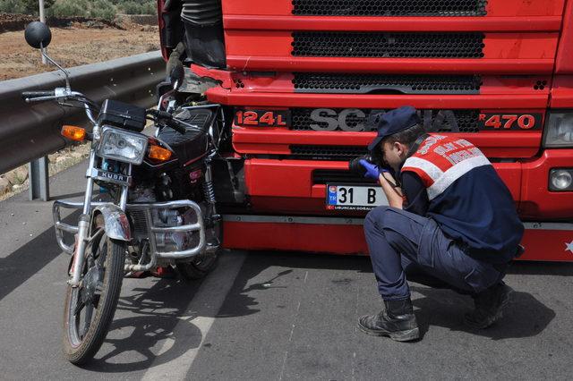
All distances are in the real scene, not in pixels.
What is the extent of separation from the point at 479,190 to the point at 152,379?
1.91 m

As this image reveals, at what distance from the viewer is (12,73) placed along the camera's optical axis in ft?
55.5

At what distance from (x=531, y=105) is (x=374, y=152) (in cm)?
113

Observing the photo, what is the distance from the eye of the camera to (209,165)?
17.2 feet

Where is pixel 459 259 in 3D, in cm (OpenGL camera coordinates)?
(91, -36, -427)

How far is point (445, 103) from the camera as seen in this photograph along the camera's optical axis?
5.04 meters

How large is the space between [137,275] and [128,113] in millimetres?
978

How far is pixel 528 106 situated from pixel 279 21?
1.63m

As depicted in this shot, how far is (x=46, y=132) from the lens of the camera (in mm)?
6371

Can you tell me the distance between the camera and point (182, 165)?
4.84 meters

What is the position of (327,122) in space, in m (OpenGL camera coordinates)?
(0.26, 0.44, -5.21)

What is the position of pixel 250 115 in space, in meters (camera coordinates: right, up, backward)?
(-0.23, 0.48, -5.24)

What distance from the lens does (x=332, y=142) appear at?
5.19 metres

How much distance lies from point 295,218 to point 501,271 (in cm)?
164

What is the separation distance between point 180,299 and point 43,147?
78.2 inches

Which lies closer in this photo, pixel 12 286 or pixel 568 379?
pixel 568 379

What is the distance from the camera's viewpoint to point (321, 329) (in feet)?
15.0

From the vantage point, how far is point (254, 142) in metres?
5.28

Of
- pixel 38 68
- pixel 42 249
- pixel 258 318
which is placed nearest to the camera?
pixel 258 318

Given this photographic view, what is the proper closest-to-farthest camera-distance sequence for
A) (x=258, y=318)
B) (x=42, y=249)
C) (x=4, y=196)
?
(x=258, y=318) < (x=42, y=249) < (x=4, y=196)

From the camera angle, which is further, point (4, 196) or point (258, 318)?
point (4, 196)

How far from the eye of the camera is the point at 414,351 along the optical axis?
432 centimetres
